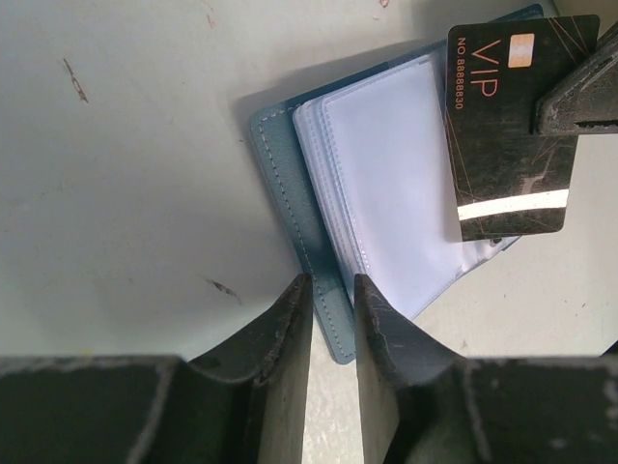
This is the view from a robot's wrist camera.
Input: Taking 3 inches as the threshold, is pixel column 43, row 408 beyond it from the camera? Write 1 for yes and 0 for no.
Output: 0
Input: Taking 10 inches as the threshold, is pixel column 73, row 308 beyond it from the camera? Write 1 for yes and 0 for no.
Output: 0
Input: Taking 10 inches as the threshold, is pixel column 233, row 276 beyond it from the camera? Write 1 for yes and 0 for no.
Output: 0
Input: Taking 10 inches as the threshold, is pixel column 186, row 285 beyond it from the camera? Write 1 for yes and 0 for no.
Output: 0
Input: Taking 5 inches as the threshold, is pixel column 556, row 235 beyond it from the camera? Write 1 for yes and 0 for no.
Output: 1
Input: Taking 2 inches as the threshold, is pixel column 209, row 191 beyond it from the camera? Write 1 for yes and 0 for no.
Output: 1
